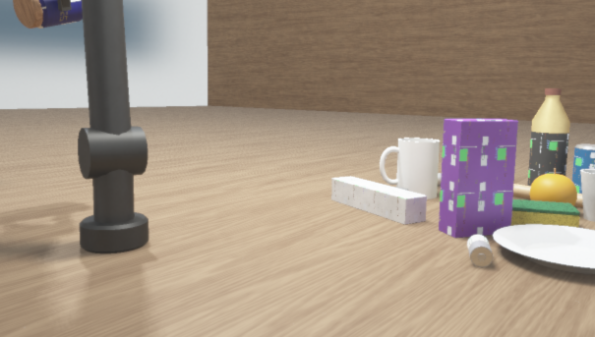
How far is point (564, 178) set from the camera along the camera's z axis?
33.38 inches

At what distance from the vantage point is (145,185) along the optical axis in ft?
3.54

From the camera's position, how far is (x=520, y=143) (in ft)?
6.85

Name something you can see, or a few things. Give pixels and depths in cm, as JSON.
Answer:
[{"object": "bottle", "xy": [549, 138], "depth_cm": 99.3}, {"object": "jar", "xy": [45, 7], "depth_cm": 85.9}]

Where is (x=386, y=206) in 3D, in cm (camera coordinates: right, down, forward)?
(14.3, 6.2, 82.2)

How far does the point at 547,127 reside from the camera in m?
0.99

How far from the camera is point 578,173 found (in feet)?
3.08

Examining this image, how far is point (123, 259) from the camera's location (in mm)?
614

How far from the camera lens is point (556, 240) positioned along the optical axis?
0.69 metres

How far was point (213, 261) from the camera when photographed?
2.002 feet

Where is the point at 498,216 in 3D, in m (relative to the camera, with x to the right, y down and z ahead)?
(0.290, 0.070, 0.735)

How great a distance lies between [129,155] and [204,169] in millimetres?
666
